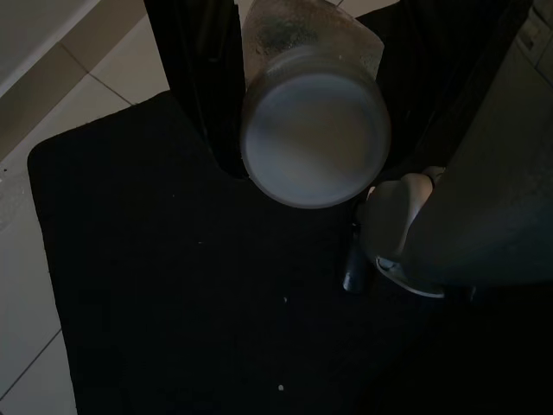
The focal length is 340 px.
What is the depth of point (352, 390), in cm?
48.9
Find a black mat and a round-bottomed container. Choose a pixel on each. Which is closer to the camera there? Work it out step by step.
Black mat: pixel (173, 285), depth ≈ 55.2 cm
Round-bottomed container: pixel (314, 130), depth ≈ 7.8 cm
Compare the depths: 7.8 < 55.2
Answer: round-bottomed container
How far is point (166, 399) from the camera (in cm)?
50.9
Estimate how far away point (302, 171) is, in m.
0.085
